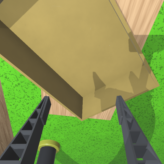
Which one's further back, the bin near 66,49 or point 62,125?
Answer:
Point 62,125.
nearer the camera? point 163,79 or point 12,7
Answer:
Point 12,7.
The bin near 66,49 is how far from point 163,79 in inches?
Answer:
Around 10.4 inches.
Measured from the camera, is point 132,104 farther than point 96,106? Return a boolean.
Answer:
True
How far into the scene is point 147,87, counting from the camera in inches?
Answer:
Around 11.3 inches.
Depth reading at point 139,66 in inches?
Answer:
Around 13.3 inches.
